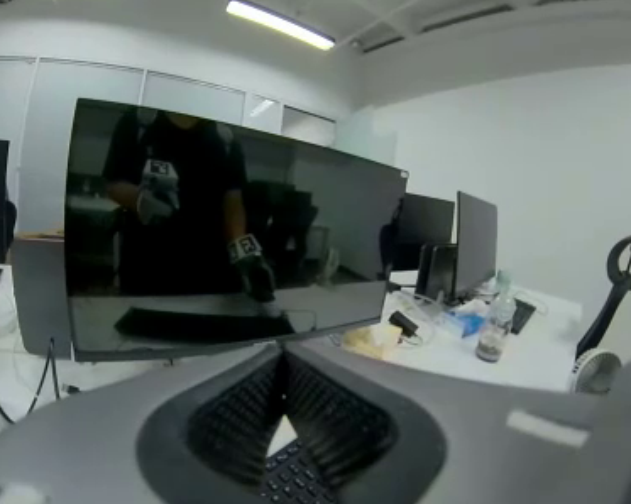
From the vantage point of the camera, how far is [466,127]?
2297mm

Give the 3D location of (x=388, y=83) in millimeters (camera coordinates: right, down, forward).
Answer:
(1065, -2254, 3033)

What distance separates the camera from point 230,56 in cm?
229.6

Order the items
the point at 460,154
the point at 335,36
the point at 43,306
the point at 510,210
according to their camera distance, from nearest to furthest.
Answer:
the point at 43,306
the point at 510,210
the point at 460,154
the point at 335,36

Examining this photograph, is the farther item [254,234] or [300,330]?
[300,330]

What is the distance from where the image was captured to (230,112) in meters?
2.49

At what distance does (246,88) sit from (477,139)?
8.413ft

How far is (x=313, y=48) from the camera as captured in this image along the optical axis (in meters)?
2.84

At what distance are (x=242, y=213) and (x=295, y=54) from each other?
3.44 meters

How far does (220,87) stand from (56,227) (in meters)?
2.33

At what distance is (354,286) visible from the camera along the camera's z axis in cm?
54.0

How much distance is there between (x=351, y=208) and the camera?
0.48 m

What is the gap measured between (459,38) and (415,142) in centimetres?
135.8

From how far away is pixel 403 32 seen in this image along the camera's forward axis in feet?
8.14

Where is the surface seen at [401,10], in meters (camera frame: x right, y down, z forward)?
(1.188, -2.875, 2.301)

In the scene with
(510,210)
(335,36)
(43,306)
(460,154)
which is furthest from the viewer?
(335,36)

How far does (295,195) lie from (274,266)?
0.12 meters

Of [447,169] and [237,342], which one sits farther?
[447,169]

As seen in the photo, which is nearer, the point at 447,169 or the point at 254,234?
the point at 254,234

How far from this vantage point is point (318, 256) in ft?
1.51

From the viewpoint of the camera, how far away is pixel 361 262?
1.751 feet

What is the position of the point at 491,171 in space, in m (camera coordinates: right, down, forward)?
(1.681, -0.707, 2.148)

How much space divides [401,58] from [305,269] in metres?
3.70
